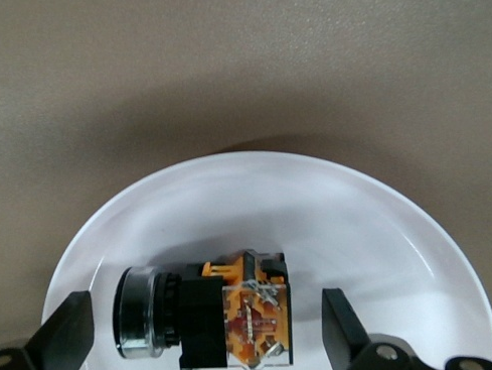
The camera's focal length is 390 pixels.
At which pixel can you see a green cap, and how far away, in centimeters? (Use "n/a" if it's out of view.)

n/a

Locate the orange switch with one point. (Use "n/a" if it's out of view.)

205,315

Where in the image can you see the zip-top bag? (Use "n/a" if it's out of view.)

n/a

